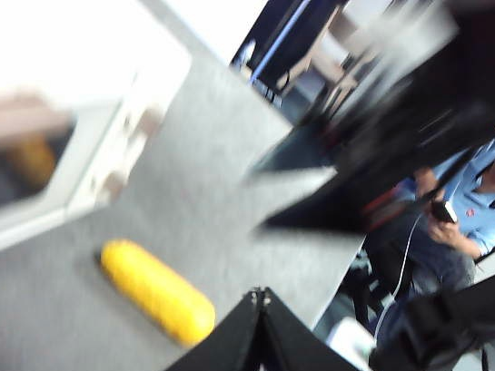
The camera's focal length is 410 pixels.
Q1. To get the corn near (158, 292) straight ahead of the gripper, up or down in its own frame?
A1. down

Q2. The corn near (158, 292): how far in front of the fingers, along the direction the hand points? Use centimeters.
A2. about 24.4 cm

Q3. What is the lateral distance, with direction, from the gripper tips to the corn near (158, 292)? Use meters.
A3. left 0.100 m

